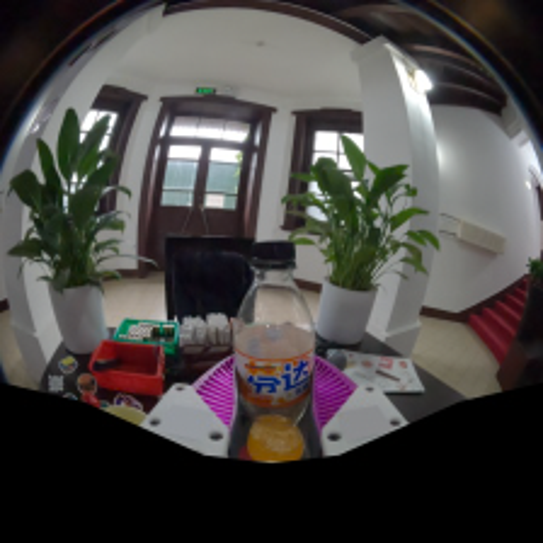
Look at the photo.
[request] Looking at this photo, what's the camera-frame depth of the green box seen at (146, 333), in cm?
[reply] 37 cm
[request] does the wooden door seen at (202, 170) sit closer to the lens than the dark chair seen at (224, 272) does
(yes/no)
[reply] no
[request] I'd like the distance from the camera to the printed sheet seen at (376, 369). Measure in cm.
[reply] 42 cm
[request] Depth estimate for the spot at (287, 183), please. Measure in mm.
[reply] 3176 mm
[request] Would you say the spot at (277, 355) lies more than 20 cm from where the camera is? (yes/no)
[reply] no
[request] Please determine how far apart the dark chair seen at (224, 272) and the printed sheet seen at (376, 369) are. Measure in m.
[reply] 0.67 m
